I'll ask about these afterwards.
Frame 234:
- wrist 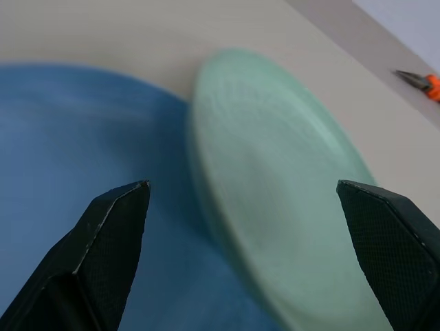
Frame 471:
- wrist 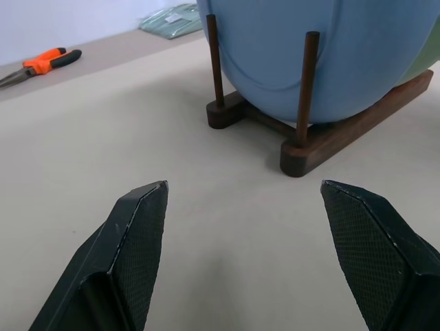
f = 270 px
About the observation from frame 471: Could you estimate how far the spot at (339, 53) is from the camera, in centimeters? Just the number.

15.0

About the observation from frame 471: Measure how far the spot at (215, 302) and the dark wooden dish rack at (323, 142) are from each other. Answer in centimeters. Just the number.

14.0

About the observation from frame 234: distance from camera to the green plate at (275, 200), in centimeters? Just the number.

17.0

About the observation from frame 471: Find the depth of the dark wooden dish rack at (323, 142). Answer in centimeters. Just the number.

20.5

